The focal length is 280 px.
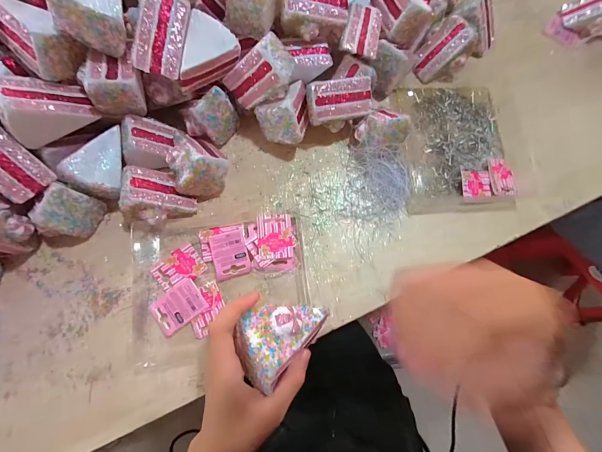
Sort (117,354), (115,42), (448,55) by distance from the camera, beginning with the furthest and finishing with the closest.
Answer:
1. (448,55)
2. (117,354)
3. (115,42)

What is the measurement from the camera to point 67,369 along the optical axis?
33.9 cm

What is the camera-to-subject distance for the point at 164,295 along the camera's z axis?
0.355 meters

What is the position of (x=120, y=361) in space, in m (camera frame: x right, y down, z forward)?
(-0.218, 0.163, 0.342)

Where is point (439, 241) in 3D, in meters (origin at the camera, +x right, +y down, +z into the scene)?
(0.203, 0.023, 0.415)

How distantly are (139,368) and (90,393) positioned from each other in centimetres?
6.0

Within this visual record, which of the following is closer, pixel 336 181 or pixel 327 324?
pixel 327 324

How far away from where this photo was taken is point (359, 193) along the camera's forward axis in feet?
1.361

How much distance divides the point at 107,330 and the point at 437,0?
63.9 centimetres

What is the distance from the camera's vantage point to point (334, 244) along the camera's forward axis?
1.302 ft

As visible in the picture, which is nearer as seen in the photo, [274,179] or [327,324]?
[327,324]

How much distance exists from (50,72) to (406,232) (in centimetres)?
47.4

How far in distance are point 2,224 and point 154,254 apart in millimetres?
154

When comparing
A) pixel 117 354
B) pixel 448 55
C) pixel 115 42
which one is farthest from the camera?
pixel 448 55

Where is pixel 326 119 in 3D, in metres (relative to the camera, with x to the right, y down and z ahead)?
(0.034, -0.143, 0.381)

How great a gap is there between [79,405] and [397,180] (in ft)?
1.597

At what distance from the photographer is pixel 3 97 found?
278 millimetres

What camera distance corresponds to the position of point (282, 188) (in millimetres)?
409

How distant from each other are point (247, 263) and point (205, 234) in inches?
2.75

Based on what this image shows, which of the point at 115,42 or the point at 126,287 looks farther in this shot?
the point at 126,287

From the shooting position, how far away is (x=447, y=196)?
418 millimetres

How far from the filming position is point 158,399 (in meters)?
0.339

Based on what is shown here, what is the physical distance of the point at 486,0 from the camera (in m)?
0.435
